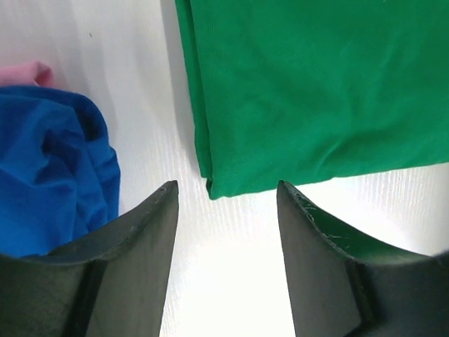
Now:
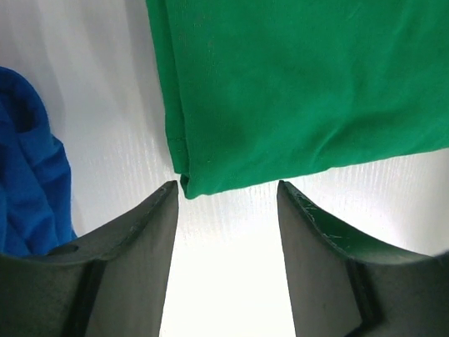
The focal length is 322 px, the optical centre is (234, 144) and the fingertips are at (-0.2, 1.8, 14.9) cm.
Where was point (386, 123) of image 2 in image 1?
[381, 138]
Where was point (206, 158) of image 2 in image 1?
[226, 165]
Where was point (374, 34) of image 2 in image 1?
[364, 65]
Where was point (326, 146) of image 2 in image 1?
[328, 158]
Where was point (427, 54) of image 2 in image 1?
[412, 81]
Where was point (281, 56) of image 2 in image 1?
[287, 84]
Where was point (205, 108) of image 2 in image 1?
[225, 124]
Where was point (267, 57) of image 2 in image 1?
[275, 84]
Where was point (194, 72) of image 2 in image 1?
[217, 97]
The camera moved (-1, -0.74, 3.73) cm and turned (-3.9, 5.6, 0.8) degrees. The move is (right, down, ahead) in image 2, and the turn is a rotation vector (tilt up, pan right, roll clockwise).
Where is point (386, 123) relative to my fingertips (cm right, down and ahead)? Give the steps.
Match in image 1: (381, 138)
Lens distortion: small
With the camera's turn undone = (381, 138) rotated by (3.9, -5.6, -0.8) degrees = (345, 115)
Shift in x = 345 - 386 = -41 px
Pixels from centre = 345 - 234 = 111 px
Depth = (focal length · move right - pixels from centre · move ahead) / shift = (322 · (-1) - 111 · 3.73) / (-41) = (-322 - 414.03) / (-41) = -736.03 / (-41) = 18.0 cm
Right of the camera = (x - centre x) · depth / focal length = (386 - 234) · 18.0 / 322 = 8.5 cm
Down from the camera = (y - centre y) · depth / focal length = (123 - 144) · 18.0 / 322 = -1.2 cm
Offset = (right, down, depth) - fingertips = (8.5, -1.2, 18.0) - (-0.2, 1.8, 14.9) = (8.7, -3.0, 3.1) cm
Between the fingers? no
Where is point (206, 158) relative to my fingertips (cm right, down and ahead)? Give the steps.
Match in image 1: (226, 165)
Lens distortion: small
With the camera's turn undone = (226, 165) rotated by (3.9, -5.6, -0.8) degrees = (195, 143)
Shift in y = 143 - 158 = -15 px
Pixels from centre = 143 - 144 = -1 px
Depth = (focal length · move down - pixels from centre · move ahead) / shift = (322 · (-0.74) - (-1) · 3.73) / (-15) = (-238.28 - (-3.73)) / (-15) = -234.55 / (-15) = 15.6 cm
Right of the camera = (x - centre x) · depth / focal length = (206 - 234) · 15.6 / 322 = -1.4 cm
Down from the camera = (y - centre y) · depth / focal length = (158 - 144) · 15.6 / 322 = 0.7 cm
Offset = (right, down, depth) - fingertips = (-1.4, 0.7, 15.6) - (-0.2, 1.8, 14.9) = (-1.2, -1.1, 0.7) cm
Between the fingers? maybe
